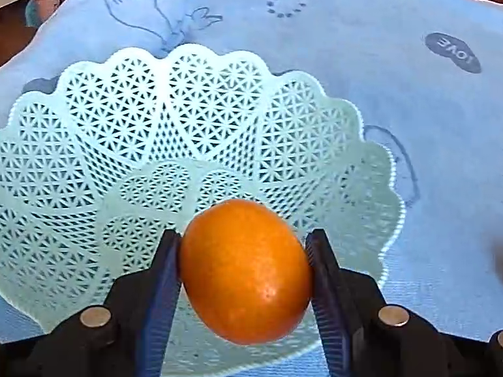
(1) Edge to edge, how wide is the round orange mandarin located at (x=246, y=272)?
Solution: 3.5 cm
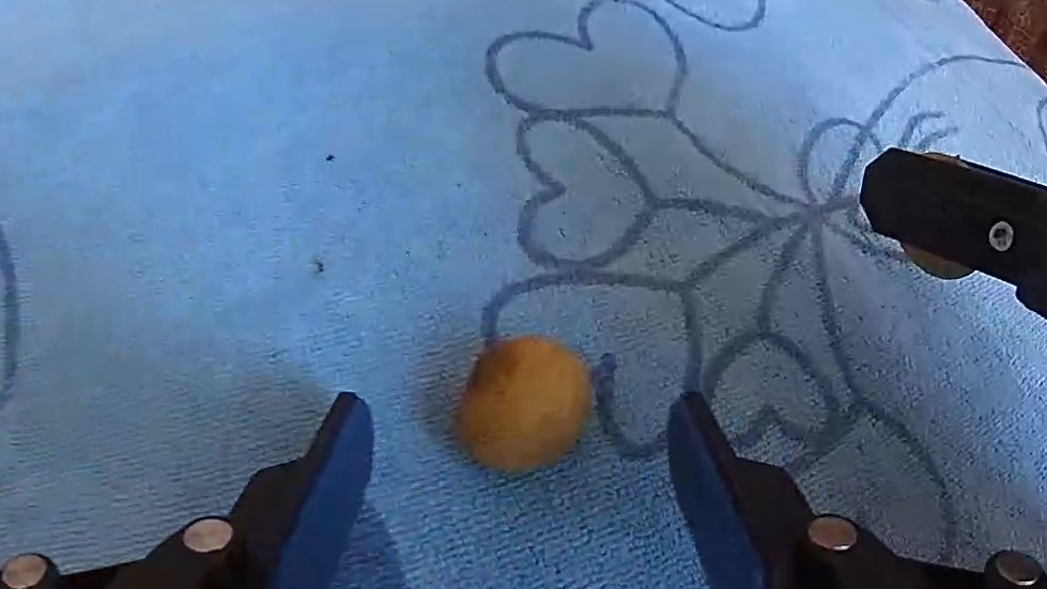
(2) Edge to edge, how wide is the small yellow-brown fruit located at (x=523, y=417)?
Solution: 2.5 cm
